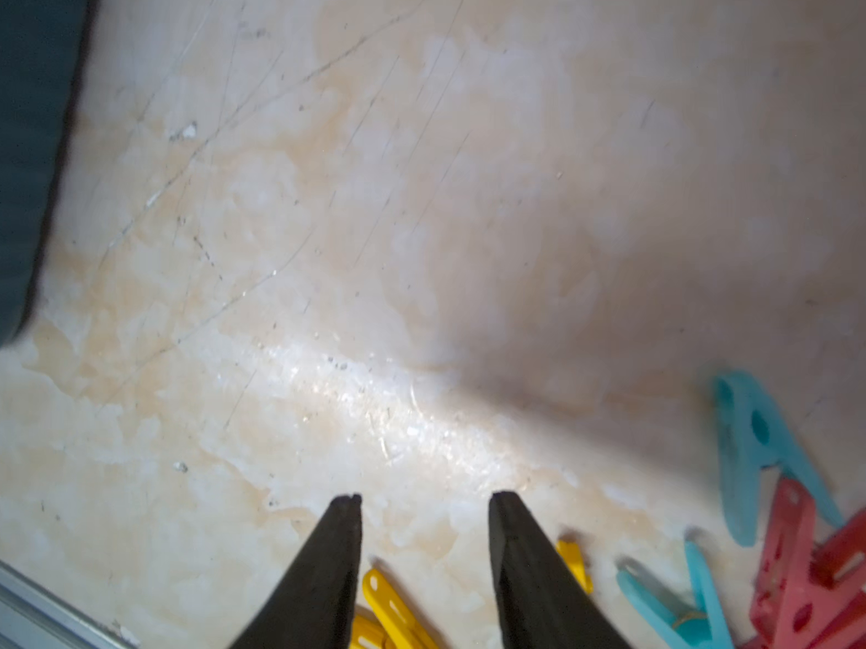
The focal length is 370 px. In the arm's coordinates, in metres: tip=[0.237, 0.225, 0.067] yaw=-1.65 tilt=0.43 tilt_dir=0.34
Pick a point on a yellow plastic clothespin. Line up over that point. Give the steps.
Yellow plastic clothespin: pixel (393, 613)
Going straight down, the gripper lands at: (457, 439)
Error right in the image ≈ -0.025 m
Error up in the image ≈ -0.071 m
Image right, in the arm's axes = (cos(yaw), sin(yaw)) = (cos(-1.65), sin(-1.65)) = (-0.079, -0.997)
Image up, in the arm's axes = (-sin(yaw), cos(yaw)) = (0.997, -0.079)
Move = error right * image right + error up * image up = -0.025 * (-0.079, -0.997) + (-0.071) * (0.997, -0.079) = (-0.069, 0.031) m
Goal = tip + move = (0.237, 0.225) + (-0.069, 0.031) = (0.168, 0.256) m
Distance to move = sqrt((-0.069)^2 + 0.031^2) = 0.076 m
Lined up before moving (within 0.02 m)? 0.076 >= 0.02, so no
